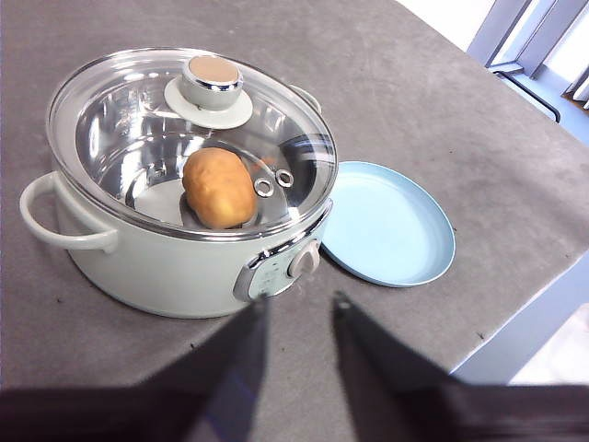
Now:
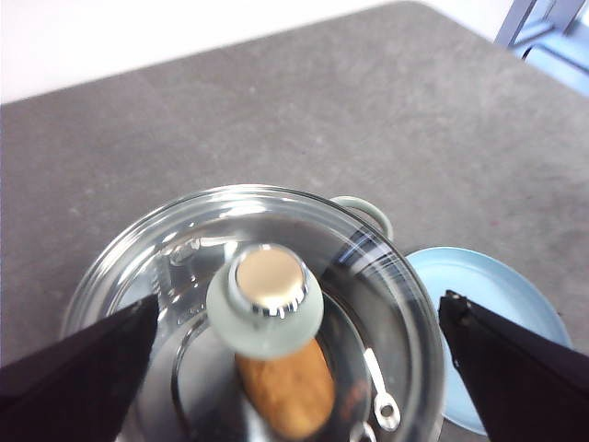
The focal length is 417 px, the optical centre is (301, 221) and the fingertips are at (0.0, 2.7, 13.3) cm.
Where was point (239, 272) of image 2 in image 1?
[192, 63]
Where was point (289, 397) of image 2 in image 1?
[219, 189]
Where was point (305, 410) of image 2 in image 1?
[230, 201]
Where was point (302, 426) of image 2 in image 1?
[227, 213]
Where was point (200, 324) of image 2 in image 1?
[159, 162]
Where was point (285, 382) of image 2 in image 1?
[218, 180]
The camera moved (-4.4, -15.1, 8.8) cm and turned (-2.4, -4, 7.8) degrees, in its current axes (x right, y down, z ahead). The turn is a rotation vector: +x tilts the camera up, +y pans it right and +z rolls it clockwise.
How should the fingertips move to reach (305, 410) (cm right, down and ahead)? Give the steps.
Match in image 1: (230, 201)
Lens distortion: small
With the camera's turn undone = (230, 201) rotated by (2.4, 4, -7.8) degrees = (256, 192)
Parallax in y = 192 - 410 = -218 px
Pixels from centre = 192 - 221 = -29 px
Depth = (focal length * move down - pixels from centre * move ahead) / parallax = (417 * (-15.1) - (-29) * 8.8) / (-218) = (-6296.7 - (-255.2)) / (-218) = -6041.5 / (-218) = 27.7 cm
Right of the camera = (x - centre x) * depth / focal length = (305 - 301) * 27.7 / 417 = 0.3 cm
Down from the camera = (y - centre y) * depth / focal length = (410 - 221) * 27.7 / 417 = 12.6 cm
Offset = (right, down, depth) - fingertips = (0.3, 12.6, 27.7) - (0.0, 2.7, 13.3) = (0.3, 9.9, 14.4) cm
Between the fingers? no
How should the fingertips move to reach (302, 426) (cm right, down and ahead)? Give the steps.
Match in image 1: (227, 213)
Lens distortion: small
With the camera's turn undone = (227, 213) rotated by (2.4, 4, -7.8) degrees = (255, 204)
Parallax in y = 204 - 426 = -222 px
Pixels from centre = 204 - 221 = -17 px
Depth = (focal length * move down - pixels from centre * move ahead) / parallax = (417 * (-15.1) - (-17) * 8.8) / (-222) = (-6296.7 - (-149.6)) / (-222) = -6147.1 / (-222) = 27.7 cm
Right of the camera = (x - centre x) * depth / focal length = (302 - 301) * 27.7 / 417 = 0.1 cm
Down from the camera = (y - centre y) * depth / focal length = (426 - 221) * 27.7 / 417 = 13.6 cm
Offset = (right, down, depth) - fingertips = (0.1, 13.6, 27.7) - (0.0, 2.7, 13.3) = (0.1, 10.9, 14.4) cm
Between the fingers? no
